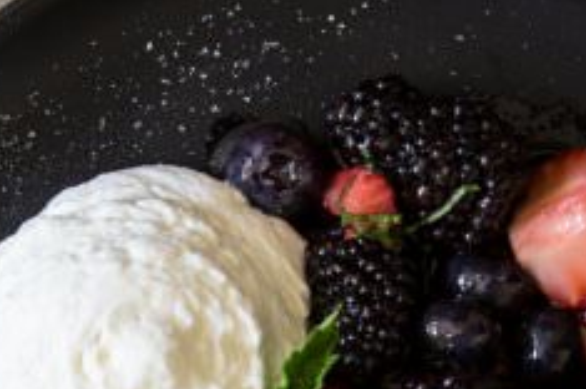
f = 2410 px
- Find the depth of the dessert on plate at column 128, row 342.
[A] 34.9 cm [B] 52.0 cm
- [A] 34.9 cm
- Please estimate how far the dessert on plate at column 128, row 342 lies from the spot at column 270, row 3.
[A] 7.2 cm [B] 13.5 cm
- [A] 7.2 cm
- Distance between the blackberry at column 435, row 155 and the spot at column 482, row 153 please
- 0.7 cm
- If I'm looking through this camera, how far away is the spot at column 542, row 198?
[A] 24.0 cm [B] 10.0 cm [C] 37.1 cm [D] 15.5 cm
- [C] 37.1 cm
- Along the viewing direction, how far away is the blueberry at column 273, row 168?
[A] 37.1 cm [B] 235.7 cm [C] 68.7 cm [D] 127.3 cm
- [A] 37.1 cm
- What is the depth value of the blackberry at column 435, row 155?
[A] 36.2 cm [B] 17.2 cm [C] 76.5 cm
- [A] 36.2 cm
- Is distance camera to the spot at column 482, row 153 smaller than 50 cm?
[A] Yes [B] No
- [A] Yes
- Please tell me the depth of the spot at column 270, row 3 as seen from the camera.
[A] 23.9 cm [B] 14.8 cm [C] 62.1 cm [D] 38.5 cm
- [D] 38.5 cm
